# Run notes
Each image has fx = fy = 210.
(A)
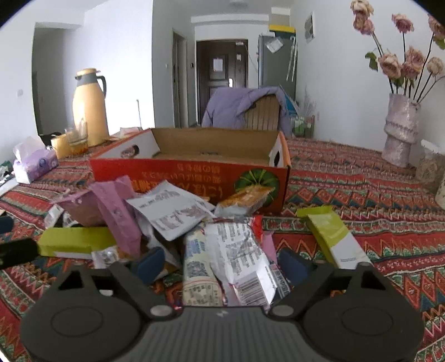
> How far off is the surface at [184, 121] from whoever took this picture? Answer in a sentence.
Measured from the camera, the surface at [184, 121] is 3.93 m away.
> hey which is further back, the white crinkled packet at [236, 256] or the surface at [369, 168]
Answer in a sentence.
In terms of distance to the camera, between the white crinkled packet at [236, 256] and the surface at [369, 168] the larger belongs to the surface at [369, 168].
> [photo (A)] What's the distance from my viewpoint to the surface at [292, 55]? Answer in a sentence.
The surface at [292, 55] has a depth from the camera of 2.33 m.
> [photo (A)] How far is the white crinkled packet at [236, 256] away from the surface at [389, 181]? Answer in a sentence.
The distance separating the white crinkled packet at [236, 256] and the surface at [389, 181] is roughly 0.48 m.
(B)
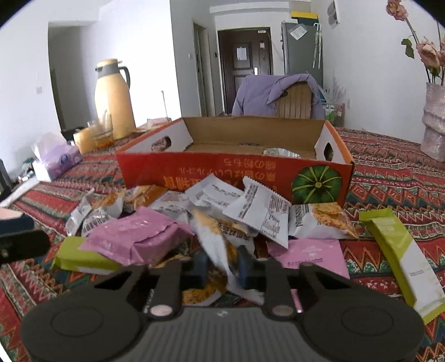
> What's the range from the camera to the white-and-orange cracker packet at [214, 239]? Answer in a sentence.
The white-and-orange cracker packet at [214, 239] has a depth from the camera of 0.12 m.
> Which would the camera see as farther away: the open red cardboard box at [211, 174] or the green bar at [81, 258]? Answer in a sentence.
Of the open red cardboard box at [211, 174] and the green bar at [81, 258], the one sitting further away is the open red cardboard box.
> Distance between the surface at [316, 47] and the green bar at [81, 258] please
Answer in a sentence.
The surface at [316, 47] and the green bar at [81, 258] sit about 3.25 m from each other.
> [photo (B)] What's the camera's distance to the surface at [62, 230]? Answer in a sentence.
From where the picture was taken, the surface at [62, 230] is about 0.24 m away.
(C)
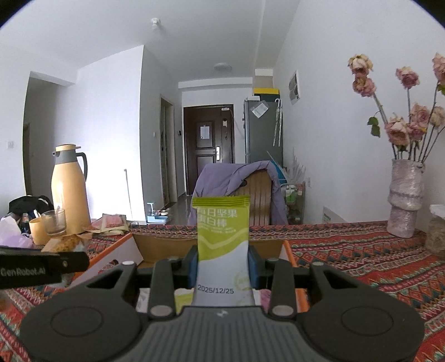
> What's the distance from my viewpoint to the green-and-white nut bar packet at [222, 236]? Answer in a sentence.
The distance between the camera and the green-and-white nut bar packet at [222, 236] comes out to 0.12 m.
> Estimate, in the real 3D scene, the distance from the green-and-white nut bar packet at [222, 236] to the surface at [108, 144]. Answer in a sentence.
The segment joining the green-and-white nut bar packet at [222, 236] and the surface at [108, 144] has a length of 3.09 m.
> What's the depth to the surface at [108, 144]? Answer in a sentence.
Relative to the camera, the surface at [108, 144] sits at a depth of 2.59 m.
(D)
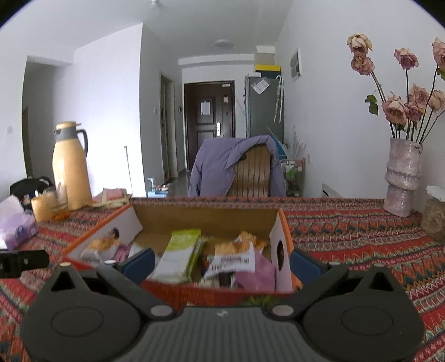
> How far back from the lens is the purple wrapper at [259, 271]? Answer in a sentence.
Judging by eye, the purple wrapper at [259, 271] is 0.24 m from the camera.
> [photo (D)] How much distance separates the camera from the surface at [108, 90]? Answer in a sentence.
Looking through the camera, the surface at [108, 90] is about 2.34 m away.
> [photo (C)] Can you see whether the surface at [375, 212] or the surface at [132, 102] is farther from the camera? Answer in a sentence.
Ranking the surface at [375, 212] and the surface at [132, 102] by depth, the farther comes out as the surface at [132, 102].
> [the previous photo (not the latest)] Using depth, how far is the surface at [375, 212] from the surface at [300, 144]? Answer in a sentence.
Between the surface at [375, 212] and the surface at [300, 144], the distance is 1.41 m.
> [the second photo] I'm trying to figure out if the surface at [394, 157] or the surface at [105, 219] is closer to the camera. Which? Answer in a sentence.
For the surface at [394, 157] versus the surface at [105, 219], closer to the camera is the surface at [105, 219].
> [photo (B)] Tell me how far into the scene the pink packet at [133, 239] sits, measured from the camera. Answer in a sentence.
The camera is separated from the pink packet at [133, 239] by 0.15 m.
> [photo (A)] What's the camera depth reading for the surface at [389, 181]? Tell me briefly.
The depth at the surface at [389, 181] is 0.39 m.
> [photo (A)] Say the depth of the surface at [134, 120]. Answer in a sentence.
The photo places the surface at [134, 120] at a depth of 2.66 m.
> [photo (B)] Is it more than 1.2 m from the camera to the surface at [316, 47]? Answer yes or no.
Yes
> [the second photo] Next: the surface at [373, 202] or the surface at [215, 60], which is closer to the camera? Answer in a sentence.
Out of the surface at [373, 202] and the surface at [215, 60], closest to the camera is the surface at [373, 202].
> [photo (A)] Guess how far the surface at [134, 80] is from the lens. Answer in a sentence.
The camera sees the surface at [134, 80] at a depth of 2.35 m.
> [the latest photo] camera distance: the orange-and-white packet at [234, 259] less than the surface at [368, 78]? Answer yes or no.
Yes
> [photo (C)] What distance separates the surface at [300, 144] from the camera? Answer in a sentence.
The distance between the lens and the surface at [300, 144] is 2.05 m.
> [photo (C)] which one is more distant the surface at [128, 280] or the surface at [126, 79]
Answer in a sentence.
Of the surface at [128, 280] and the surface at [126, 79], the one sitting further away is the surface at [126, 79].
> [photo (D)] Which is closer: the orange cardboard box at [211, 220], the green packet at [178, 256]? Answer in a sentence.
Between the orange cardboard box at [211, 220] and the green packet at [178, 256], the lens is nearest to the green packet.
